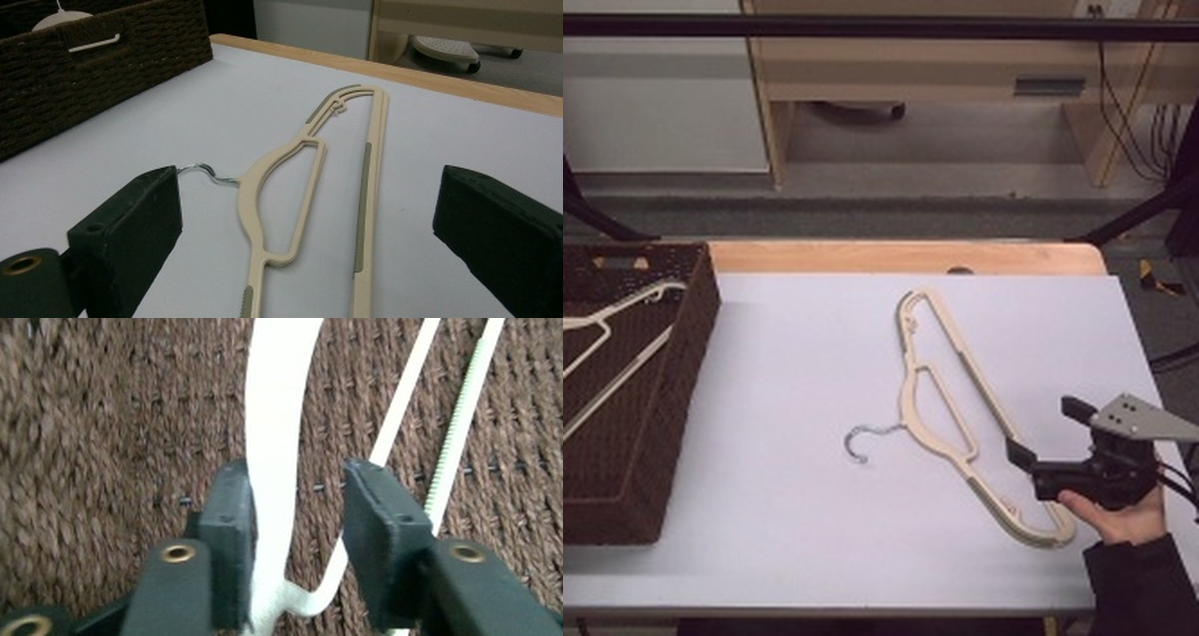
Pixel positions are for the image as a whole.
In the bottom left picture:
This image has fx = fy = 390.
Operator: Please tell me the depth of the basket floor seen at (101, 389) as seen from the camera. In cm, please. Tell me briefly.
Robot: The basket floor seen at (101, 389) sits 13.1 cm from the camera.
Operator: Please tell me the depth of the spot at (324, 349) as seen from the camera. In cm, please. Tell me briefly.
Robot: The spot at (324, 349) sits 20.0 cm from the camera.
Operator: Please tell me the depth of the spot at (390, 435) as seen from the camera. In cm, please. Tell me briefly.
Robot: The spot at (390, 435) sits 19.0 cm from the camera.
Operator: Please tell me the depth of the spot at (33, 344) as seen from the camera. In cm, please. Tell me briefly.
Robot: The spot at (33, 344) sits 8.8 cm from the camera.
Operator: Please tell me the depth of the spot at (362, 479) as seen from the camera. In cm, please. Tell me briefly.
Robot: The spot at (362, 479) sits 9.5 cm from the camera.
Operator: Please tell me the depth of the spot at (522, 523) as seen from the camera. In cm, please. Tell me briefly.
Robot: The spot at (522, 523) sits 18.2 cm from the camera.
